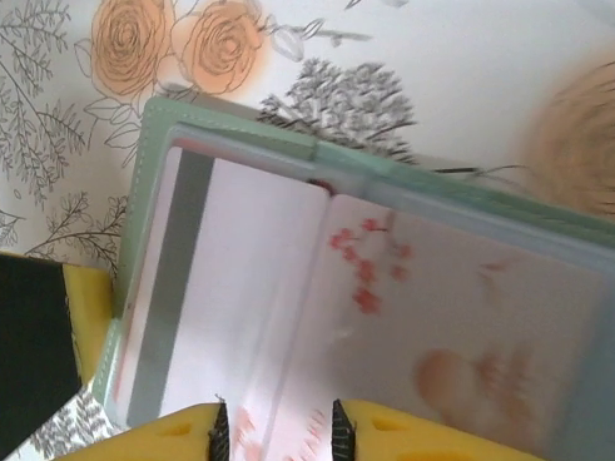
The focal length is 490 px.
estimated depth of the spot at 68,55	6.9 inches
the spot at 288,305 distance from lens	4.8 inches
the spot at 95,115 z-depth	6.6 inches
